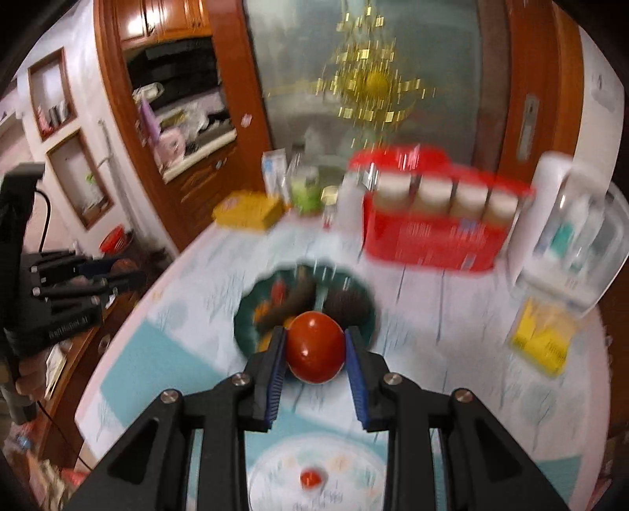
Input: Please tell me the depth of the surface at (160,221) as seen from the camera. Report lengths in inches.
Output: around 45.3 in
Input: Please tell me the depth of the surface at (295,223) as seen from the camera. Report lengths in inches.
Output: around 24.1 in
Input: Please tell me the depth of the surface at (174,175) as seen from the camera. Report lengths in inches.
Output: around 44.5 in
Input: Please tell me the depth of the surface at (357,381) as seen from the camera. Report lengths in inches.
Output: around 3.4 in
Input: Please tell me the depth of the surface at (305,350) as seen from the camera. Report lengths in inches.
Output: around 4.2 in
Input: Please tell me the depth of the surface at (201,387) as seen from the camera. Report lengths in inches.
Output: around 13.4 in
